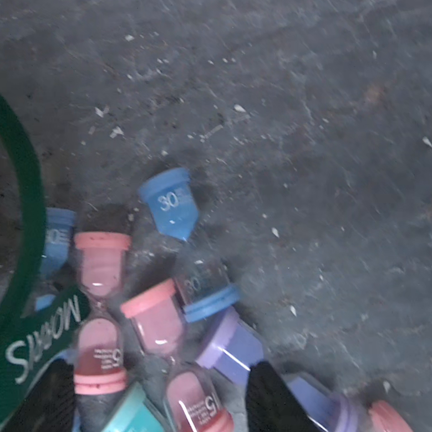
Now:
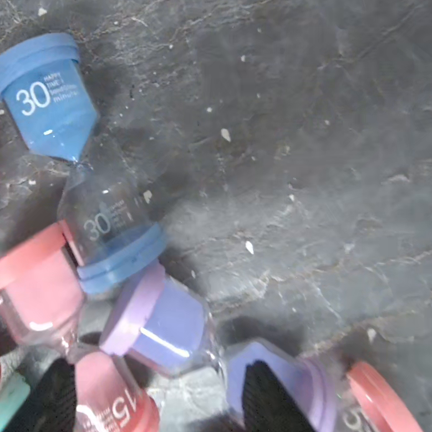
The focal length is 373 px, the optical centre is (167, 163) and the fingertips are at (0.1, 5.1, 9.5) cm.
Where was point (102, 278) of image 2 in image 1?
[199, 311]
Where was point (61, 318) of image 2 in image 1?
[171, 339]
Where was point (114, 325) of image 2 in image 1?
[205, 347]
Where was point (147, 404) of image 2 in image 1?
[224, 413]
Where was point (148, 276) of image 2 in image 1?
[228, 316]
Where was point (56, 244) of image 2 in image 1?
[169, 292]
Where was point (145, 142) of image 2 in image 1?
[223, 234]
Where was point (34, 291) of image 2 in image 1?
[154, 321]
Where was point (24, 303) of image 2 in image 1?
[147, 327]
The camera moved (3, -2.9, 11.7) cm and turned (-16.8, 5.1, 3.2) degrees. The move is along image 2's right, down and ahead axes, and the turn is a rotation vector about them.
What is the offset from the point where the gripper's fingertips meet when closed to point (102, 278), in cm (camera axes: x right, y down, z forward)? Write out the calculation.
In image 1: (199, 311)
Lens distortion: small, but non-square pixels can throw off triangulation
Depth: about 15.4 cm
Right of the camera: about -2.6 cm
Down from the camera: about 4.4 cm
Offset = (right, down, depth) - fingertips = (-2.6, 4.4, 15.4) - (0.1, 5.1, 9.5) = (-2.7, -0.7, 5.9) cm
Between the fingers? no
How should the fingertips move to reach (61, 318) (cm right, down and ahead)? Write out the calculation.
In image 1: (171, 339)
Lens distortion: small
With the camera's turn undone = (171, 339) rotated by (16.8, -5.1, -3.2) degrees = (145, 219)
Parallax in y = 219 - 318 = -99 px
Pixels from centre = 219 - 163 = 56 px
Depth = (focal length * move down - pixels from centre * move ahead) / parallax = (373 * (-2.9) - 56 * 11.7) / (-99) = (-1081.7 - 655.2) / (-99) = -1736.9 / (-99) = 17.5 cm
Right of the camera: about -5.0 cm
Down from the camera: about 6.8 cm
Offset = (right, down, depth) - fingertips = (-5.0, 6.8, 17.5) - (0.1, 5.1, 9.5) = (-5.1, 1.7, 8.0) cm
Between the fingers? no
